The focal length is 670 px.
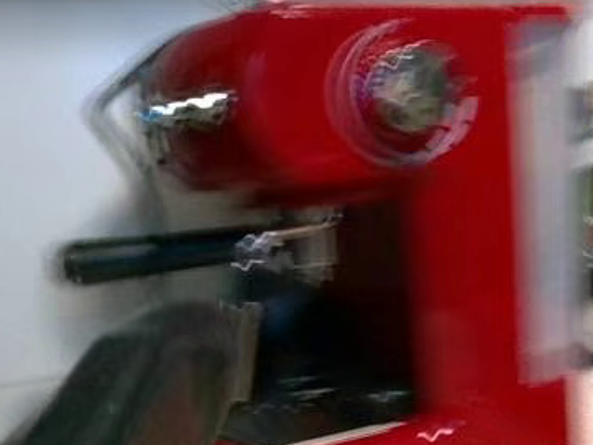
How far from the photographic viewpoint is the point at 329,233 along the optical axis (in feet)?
1.37

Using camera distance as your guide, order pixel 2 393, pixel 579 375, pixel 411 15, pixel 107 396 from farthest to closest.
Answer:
1. pixel 2 393
2. pixel 579 375
3. pixel 411 15
4. pixel 107 396

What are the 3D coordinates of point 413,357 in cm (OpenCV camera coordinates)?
(6.7, 7.7, 37.0)

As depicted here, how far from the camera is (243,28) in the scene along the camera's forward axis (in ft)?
1.09

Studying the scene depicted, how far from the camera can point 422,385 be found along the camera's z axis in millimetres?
368

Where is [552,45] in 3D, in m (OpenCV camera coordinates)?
(0.150, -0.104, 0.378)

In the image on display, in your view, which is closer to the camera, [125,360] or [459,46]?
[125,360]

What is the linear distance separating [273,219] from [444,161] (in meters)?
0.12

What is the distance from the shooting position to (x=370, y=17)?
336mm

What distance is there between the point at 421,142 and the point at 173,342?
0.930 ft

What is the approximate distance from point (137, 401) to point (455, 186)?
310 mm

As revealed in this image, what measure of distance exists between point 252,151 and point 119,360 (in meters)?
0.26

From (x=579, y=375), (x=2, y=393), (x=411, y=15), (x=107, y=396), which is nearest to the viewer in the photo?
(x=107, y=396)

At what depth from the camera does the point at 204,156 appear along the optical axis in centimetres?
34.6

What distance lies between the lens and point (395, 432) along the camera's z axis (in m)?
0.37

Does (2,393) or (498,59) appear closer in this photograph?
(498,59)

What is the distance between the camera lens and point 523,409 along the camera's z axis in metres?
0.38

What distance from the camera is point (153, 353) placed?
0.244 ft

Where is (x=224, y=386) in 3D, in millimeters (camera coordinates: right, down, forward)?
(-10, 22, 90)

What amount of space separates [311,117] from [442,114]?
72mm

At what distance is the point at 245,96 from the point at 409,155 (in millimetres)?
90

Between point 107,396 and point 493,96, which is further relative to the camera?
point 493,96

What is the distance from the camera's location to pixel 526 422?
386 millimetres
